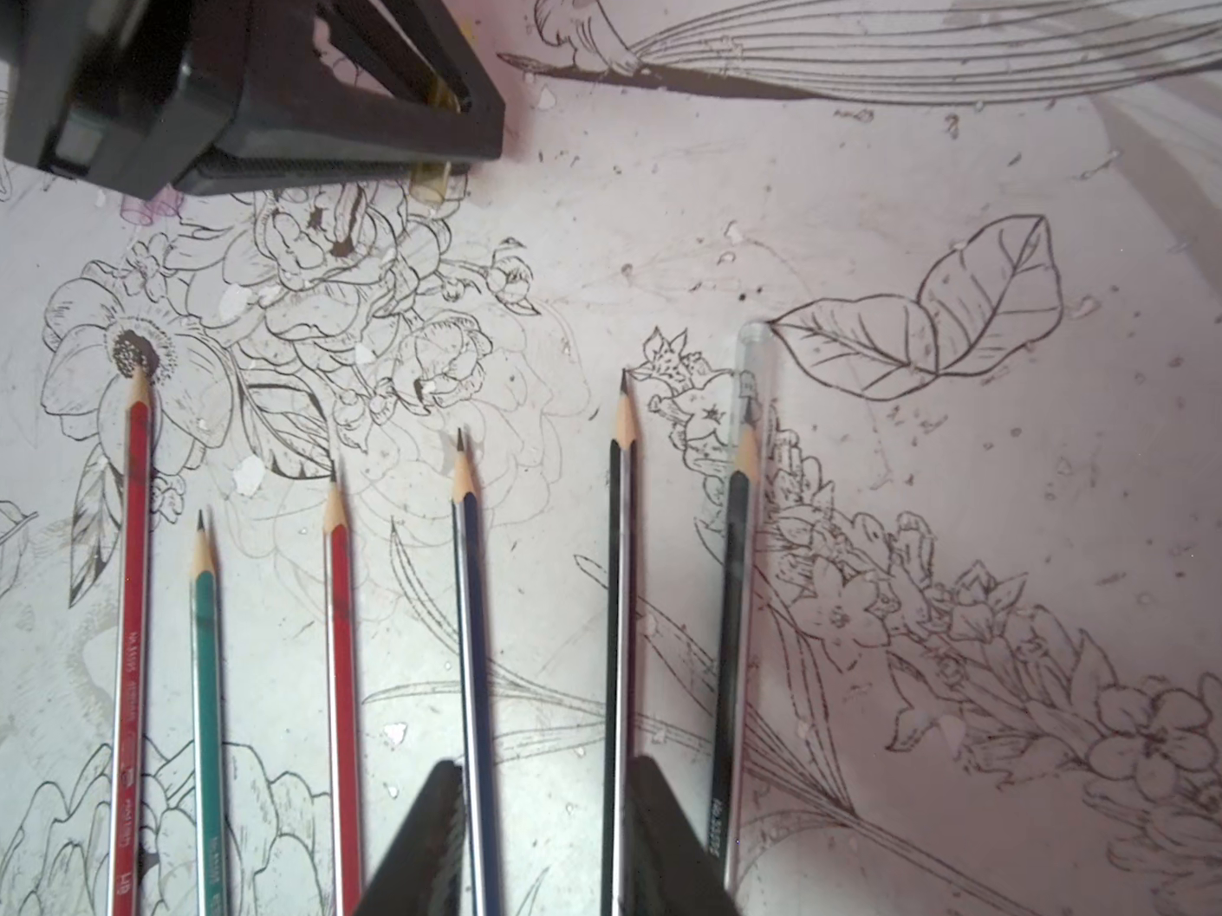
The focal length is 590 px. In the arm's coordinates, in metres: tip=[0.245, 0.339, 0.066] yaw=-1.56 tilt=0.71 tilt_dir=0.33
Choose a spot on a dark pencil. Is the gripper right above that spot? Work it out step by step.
Dark pencil: pixel (620, 521)
Spot straight below the gripper: (601, 724)
Gap right in the picture ≈ 0.007 m
Gap up in the picture ≈ 0.048 m
Picture right, in the arm's axes = (cos(yaw), sin(yaw)) = (cos(-1.56), sin(-1.56)) = (0.011, -1.000)
Picture up, in the arm's axes = (-sin(yaw), cos(yaw)) = (1.000, 0.011)
Move = gap right · picture right + gap up · picture up = 0.007 · (0.011, -1.000) + 0.048 · (1.000, 0.011) = (0.048, -0.006) m
Goal = tip + move = (0.245, 0.339) + (0.048, -0.006) = (0.293, 0.333) m
Distance to move = √(0.048² + (-0.006)²) = 0.048 m
Lined up (within 0.02 m)? 0.048 ≥ 0.02, so no
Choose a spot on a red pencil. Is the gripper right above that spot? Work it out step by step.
Red pencil: pixel (135, 484)
Spot straight below the gripper: (601, 724)
Gap right in the picture ≈ -0.151 m
Gap up in the picture ≈ 0.062 m
Picture right, in the arm's axes = (cos(yaw), sin(yaw)) = (cos(-1.56), sin(-1.56)) = (0.011, -1.000)
Picture up, in the arm's axes = (-sin(yaw), cos(yaw)) = (1.000, 0.011)
Move = gap right · picture right + gap up · picture up = -0.151 · (0.011, -1.000) + 0.062 · (1.000, 0.011) = (0.060, 0.152) m
Goal = tip + move = (0.245, 0.339) + (0.060, 0.152) = (0.305, 0.491) m
Distance to move = √(0.060² + 0.152²) = 0.163 m
Lined up (within 0.02 m)? 0.163 ≥ 0.02, so no
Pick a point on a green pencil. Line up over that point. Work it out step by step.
Green pencil: pixel (204, 582)
Spot straight below the gripper: (601, 724)
Gap right in the picture ≈ -0.122 m
Gap up in the picture ≈ 0.032 m
Picture right, in the arm's axes = (cos(yaw), sin(yaw)) = (cos(-1.56), sin(-1.56)) = (0.011, -1.000)
Picture up, in the arm's axes = (-sin(yaw), cos(yaw)) = (1.000, 0.011)
Move = gap right · picture right + gap up · picture up = -0.122 · (0.011, -1.000) + 0.032 · (1.000, 0.011) = (0.031, 0.122) m
Goal = tip + move = (0.245, 0.339) + (0.031, 0.122) = (0.276, 0.461) m
Distance to move = √(0.031² + 0.122²) = 0.126 m
Already lined up (within 0.02 m)? 0.126 ≥ 0.02, so no
